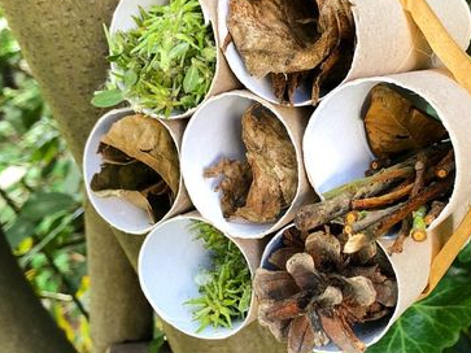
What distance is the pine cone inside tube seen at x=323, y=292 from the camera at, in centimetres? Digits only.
31.0
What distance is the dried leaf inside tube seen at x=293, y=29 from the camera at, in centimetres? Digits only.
32.7
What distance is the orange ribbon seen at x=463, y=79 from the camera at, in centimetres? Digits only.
32.2
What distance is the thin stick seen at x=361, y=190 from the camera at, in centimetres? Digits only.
31.7
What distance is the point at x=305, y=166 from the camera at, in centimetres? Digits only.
31.9
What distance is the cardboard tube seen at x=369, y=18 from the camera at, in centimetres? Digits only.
30.5
